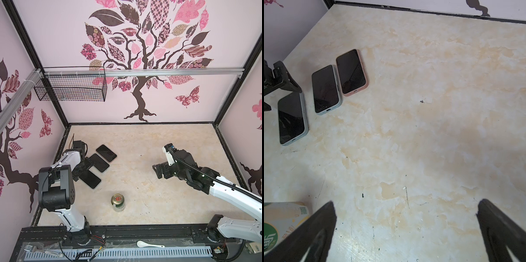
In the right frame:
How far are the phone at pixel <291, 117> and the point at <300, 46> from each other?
~30.3 centimetres
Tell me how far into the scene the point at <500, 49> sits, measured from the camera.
The point at <500, 49> sits about 33.3 centimetres away.
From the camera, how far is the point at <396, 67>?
Somewhere near 40.1 centimetres.
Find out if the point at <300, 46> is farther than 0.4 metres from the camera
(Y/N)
Y
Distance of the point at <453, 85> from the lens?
About 33.2 centimetres from the camera.
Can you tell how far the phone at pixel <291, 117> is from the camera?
Somewhere near 41.8 centimetres.
